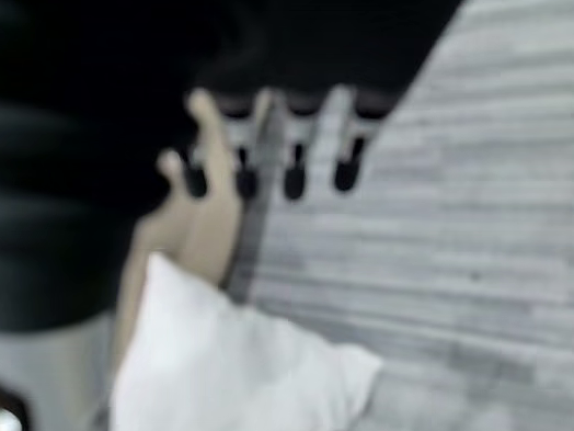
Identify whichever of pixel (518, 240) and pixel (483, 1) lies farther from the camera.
pixel (483, 1)
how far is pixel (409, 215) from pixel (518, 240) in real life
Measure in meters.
0.160 m
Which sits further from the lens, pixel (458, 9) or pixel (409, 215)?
pixel (409, 215)
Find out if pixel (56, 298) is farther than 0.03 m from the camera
yes
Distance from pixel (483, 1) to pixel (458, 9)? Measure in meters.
0.839 m
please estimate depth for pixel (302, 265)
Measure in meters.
0.622 m
